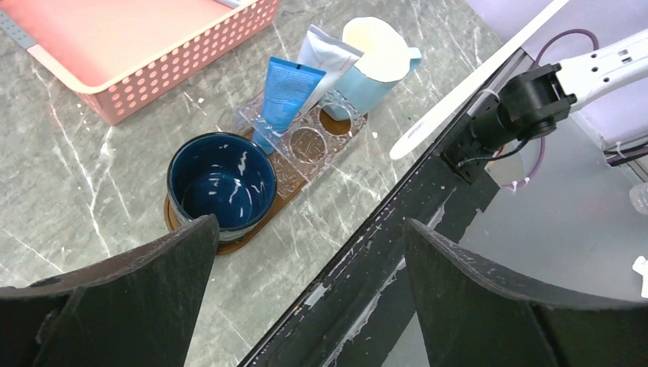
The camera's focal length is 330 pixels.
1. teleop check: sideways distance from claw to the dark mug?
Left 10.2 centimeters
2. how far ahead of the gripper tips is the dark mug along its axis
13.9 centimeters
